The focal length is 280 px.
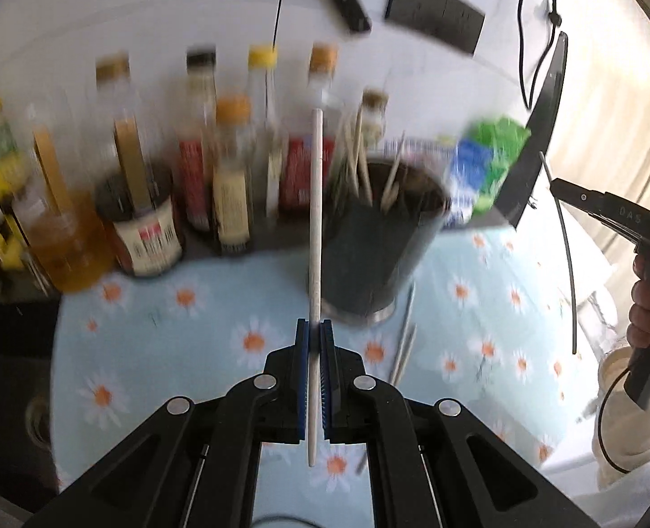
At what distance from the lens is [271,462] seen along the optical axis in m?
0.200

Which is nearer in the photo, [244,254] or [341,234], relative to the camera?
[341,234]

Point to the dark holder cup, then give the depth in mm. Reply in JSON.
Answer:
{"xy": [380, 255], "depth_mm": 242}

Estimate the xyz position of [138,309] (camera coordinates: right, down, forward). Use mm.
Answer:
(-218, 54, 272)

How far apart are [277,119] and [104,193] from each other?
216mm

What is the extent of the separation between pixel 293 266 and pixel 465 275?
27.4 centimetres

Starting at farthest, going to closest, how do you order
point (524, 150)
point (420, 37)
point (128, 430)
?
1. point (524, 150)
2. point (420, 37)
3. point (128, 430)

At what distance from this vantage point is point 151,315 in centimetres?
27.1

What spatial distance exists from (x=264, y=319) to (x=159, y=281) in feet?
0.474

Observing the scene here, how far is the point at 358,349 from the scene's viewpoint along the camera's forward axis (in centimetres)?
29.8

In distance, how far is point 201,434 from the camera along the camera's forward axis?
63 mm

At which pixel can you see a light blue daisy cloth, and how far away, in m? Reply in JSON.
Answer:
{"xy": [187, 327], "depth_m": 0.274}

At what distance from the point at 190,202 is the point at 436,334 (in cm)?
35.7

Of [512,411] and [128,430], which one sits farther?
[512,411]

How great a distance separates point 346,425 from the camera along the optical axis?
67 mm

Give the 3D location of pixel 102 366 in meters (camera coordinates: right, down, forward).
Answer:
(-0.239, 0.113, 0.214)

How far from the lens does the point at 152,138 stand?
0.948 ft

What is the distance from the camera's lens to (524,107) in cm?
42.4

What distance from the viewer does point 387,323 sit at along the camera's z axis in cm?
32.8
